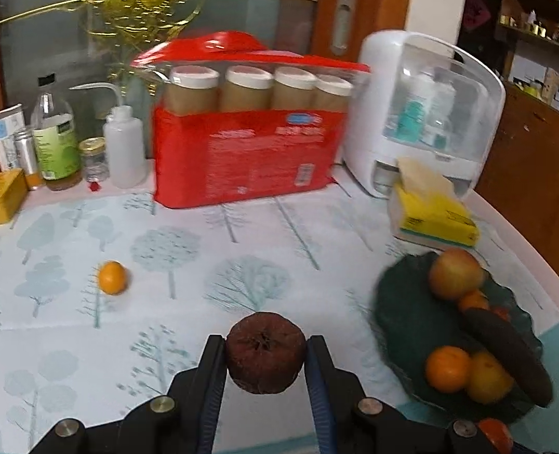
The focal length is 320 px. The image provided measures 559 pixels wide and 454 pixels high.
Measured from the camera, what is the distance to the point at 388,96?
43.8cm

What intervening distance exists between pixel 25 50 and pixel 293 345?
655 mm

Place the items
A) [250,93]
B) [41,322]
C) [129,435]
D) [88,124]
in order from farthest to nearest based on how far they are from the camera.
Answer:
[88,124] → [250,93] → [41,322] → [129,435]

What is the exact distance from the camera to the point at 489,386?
0.725 feet

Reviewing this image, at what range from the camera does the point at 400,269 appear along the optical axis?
1.193 feet

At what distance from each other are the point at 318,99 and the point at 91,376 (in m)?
0.436

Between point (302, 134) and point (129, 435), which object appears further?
point (302, 134)

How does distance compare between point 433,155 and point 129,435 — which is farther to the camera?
point 433,155

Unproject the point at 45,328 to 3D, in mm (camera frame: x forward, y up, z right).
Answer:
(248, -96, -237)

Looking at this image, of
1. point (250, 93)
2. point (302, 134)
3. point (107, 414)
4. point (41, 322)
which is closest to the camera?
point (107, 414)

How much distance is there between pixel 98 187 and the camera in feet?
1.521

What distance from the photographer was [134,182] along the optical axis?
0.478m

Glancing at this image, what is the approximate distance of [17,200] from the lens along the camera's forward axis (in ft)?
1.310

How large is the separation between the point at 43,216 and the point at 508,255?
31.00 inches

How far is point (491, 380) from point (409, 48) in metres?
0.481

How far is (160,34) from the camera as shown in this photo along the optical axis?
1.521ft

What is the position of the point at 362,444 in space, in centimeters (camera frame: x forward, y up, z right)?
(5.9, -4.9, 2.0)

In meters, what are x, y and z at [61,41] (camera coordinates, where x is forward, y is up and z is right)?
(0.404, 0.353, -0.379)

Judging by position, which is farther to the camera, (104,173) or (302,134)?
(104,173)

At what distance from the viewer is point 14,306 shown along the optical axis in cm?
25.8

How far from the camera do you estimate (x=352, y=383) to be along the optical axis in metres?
0.081

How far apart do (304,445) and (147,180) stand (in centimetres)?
45.3

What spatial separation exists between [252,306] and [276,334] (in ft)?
0.717
